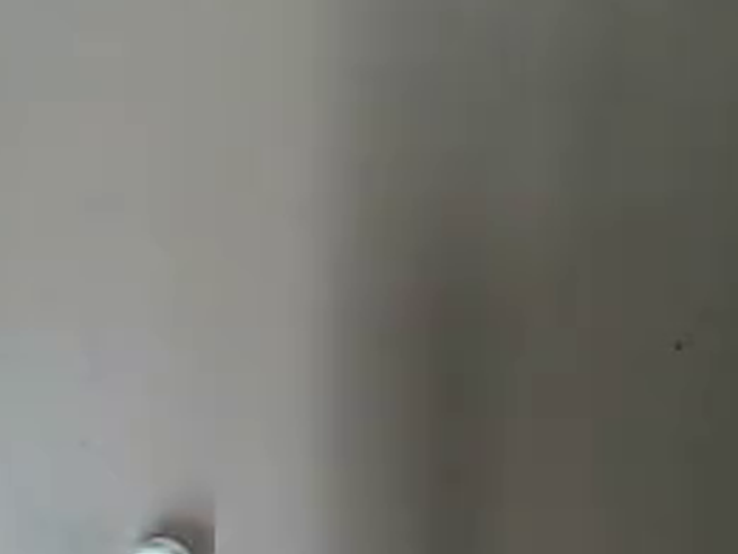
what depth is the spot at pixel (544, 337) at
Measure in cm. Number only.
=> 55.8
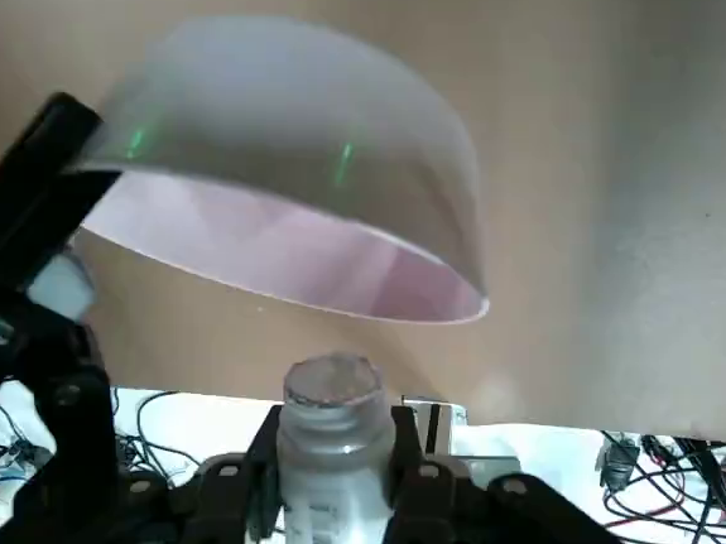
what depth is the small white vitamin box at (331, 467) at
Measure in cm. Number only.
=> 12.1
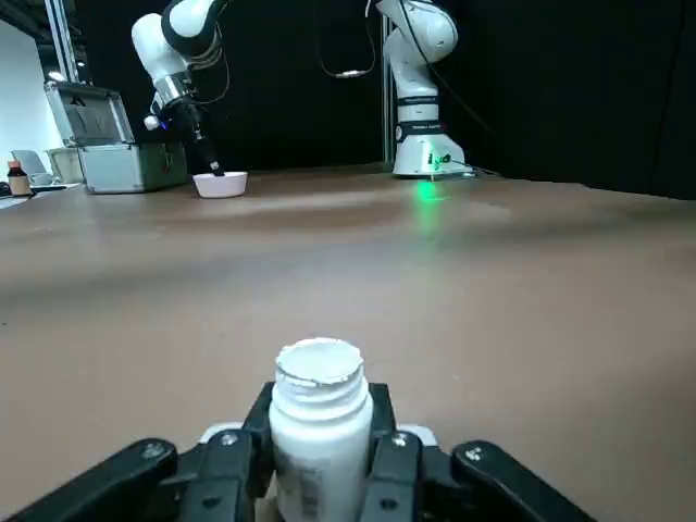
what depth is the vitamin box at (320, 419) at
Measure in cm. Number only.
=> 12.2
